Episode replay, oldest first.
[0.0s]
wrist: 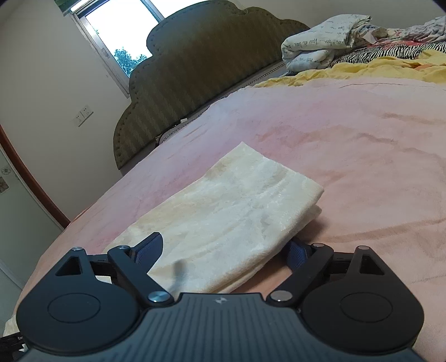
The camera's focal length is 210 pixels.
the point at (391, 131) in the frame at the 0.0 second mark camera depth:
14.8 cm
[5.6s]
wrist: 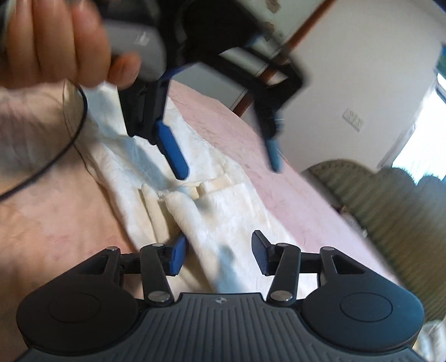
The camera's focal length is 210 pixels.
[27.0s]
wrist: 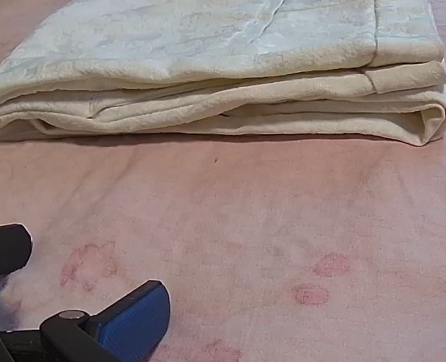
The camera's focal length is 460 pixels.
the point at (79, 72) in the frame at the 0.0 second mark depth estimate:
121.0 cm
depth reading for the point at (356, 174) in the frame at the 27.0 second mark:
20.1 cm
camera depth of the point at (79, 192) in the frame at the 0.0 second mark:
152.7 cm
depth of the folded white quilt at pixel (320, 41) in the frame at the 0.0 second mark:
56.4 cm
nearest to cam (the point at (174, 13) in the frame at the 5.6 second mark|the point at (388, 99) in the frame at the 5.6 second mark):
The point at (174, 13) in the frame at the 5.6 second mark
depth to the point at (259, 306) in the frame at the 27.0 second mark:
15.4 cm
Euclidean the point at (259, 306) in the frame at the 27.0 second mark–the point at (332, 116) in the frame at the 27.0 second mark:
11.3 cm
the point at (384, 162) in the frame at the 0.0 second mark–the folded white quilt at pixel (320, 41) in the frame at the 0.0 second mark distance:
71.0 cm
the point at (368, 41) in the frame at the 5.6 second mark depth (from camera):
113.1 cm
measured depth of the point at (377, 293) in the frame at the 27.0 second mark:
14.9 cm
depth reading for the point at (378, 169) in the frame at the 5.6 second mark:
126.3 cm
